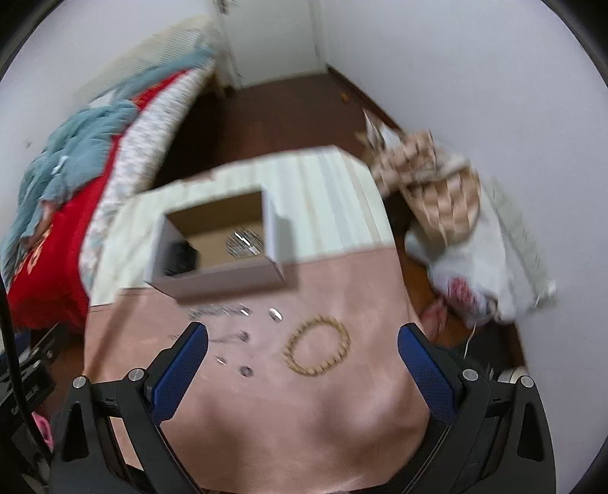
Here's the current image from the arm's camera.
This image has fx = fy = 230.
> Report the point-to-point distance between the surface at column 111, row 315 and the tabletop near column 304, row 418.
Best guess: 353 millimeters.
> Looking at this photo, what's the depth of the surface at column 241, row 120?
1429 millimeters.
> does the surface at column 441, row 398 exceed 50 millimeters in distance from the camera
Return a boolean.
true
